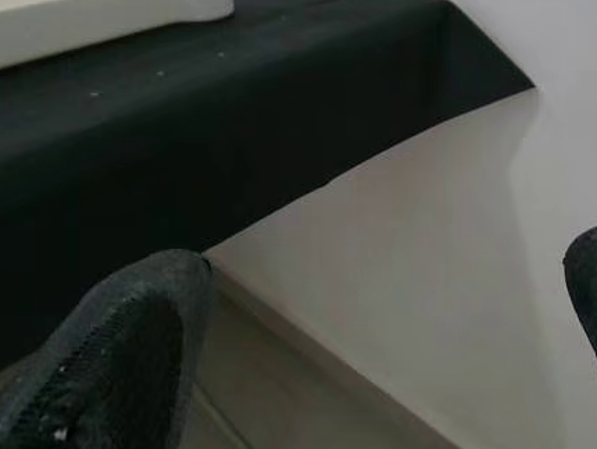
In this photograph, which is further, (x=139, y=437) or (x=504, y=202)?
(x=504, y=202)

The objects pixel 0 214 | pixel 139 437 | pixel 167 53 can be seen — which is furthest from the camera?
pixel 167 53

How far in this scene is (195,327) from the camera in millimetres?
91

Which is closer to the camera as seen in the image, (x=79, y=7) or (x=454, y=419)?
(x=79, y=7)

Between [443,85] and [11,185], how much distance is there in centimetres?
37.6

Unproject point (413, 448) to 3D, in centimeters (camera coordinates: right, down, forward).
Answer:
(17.7, 34.4, 87.9)

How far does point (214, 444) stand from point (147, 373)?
2.892ft

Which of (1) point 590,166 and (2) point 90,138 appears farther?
(1) point 590,166

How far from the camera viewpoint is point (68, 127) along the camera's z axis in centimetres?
35.8

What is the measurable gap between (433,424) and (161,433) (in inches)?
33.91

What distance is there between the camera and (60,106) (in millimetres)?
378

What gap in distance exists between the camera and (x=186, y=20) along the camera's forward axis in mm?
493

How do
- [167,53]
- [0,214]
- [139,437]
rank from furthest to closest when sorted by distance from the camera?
1. [167,53]
2. [0,214]
3. [139,437]

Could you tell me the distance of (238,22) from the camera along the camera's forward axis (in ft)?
1.604

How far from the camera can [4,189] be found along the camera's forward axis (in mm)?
325

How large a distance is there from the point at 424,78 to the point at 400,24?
0.061 m

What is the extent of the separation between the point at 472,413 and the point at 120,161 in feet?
2.103

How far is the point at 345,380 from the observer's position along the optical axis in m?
0.946

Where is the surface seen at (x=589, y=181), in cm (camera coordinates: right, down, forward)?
(26.6, -3.9, 49.8)

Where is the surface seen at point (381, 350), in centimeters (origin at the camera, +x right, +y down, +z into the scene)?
(12.4, 18.9, 85.6)

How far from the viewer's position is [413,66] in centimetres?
50.5

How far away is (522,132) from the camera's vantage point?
1.697 ft

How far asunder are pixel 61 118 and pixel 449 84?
1.111 feet
